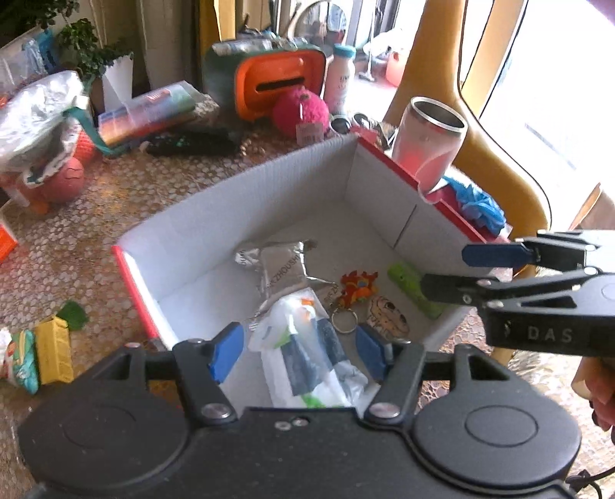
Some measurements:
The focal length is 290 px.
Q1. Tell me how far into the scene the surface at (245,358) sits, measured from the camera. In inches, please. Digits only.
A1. 10.4

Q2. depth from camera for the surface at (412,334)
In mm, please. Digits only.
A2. 292

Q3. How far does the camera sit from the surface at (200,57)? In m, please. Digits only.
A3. 1.117

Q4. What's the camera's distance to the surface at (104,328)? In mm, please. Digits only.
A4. 262

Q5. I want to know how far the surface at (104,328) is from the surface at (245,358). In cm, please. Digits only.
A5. 16.8

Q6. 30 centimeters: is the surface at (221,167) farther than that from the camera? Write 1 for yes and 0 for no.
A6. 1

